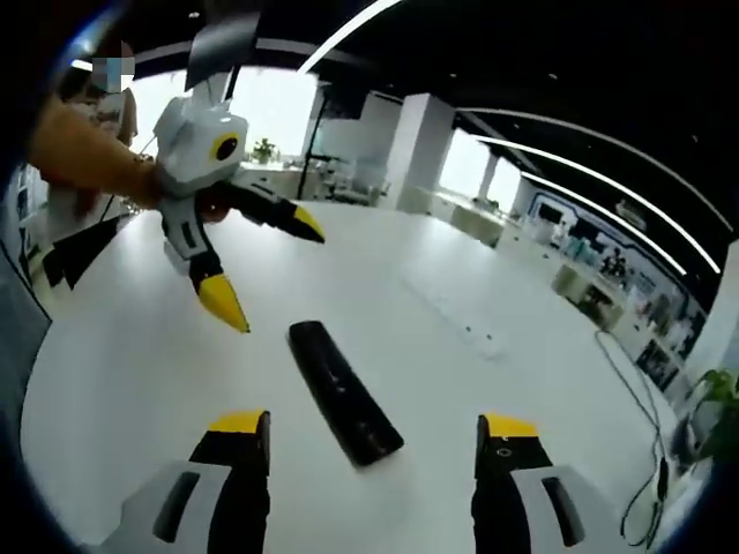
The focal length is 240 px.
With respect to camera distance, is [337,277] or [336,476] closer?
[336,476]

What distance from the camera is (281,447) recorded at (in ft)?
0.456

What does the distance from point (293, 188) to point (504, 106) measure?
346.5 cm

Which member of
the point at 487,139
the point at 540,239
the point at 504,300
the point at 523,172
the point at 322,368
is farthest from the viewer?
the point at 523,172

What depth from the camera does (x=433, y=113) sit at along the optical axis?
3078 millimetres

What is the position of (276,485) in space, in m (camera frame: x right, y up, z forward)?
(-0.061, -0.121, 0.114)

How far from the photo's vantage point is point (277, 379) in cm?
19.0

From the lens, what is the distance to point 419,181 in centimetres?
367.8

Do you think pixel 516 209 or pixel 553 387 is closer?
pixel 553 387

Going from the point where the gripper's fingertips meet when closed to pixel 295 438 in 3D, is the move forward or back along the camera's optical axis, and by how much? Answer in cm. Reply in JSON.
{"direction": "forward", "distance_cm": 2.1}

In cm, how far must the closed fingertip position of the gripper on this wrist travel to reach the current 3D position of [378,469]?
6.9

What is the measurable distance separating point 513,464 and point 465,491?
0.398ft

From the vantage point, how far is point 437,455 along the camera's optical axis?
0.159 m

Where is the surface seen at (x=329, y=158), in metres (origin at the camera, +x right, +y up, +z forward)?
(-0.326, 1.093, 1.691)

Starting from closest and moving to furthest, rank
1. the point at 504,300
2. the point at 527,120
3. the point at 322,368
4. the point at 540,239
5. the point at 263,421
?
the point at 263,421 < the point at 322,368 < the point at 504,300 < the point at 540,239 < the point at 527,120

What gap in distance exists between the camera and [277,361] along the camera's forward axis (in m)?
0.205

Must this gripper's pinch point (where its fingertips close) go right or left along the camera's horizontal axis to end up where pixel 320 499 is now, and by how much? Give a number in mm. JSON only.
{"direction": "left", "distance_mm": 44}

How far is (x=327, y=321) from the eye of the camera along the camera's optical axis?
0.273 m

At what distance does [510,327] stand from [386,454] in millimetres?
318

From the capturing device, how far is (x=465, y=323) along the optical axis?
0.338 meters

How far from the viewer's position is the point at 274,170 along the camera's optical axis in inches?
70.81

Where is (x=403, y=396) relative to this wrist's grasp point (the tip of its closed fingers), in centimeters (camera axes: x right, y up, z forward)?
(1.8, -3.4, 7.9)

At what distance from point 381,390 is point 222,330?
16.9 cm

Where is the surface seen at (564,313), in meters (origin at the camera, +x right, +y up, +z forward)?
(0.513, -0.044, 0.501)

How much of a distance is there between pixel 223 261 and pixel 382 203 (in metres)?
3.714

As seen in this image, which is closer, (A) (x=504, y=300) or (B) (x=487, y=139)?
(A) (x=504, y=300)

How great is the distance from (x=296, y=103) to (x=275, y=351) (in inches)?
166.58
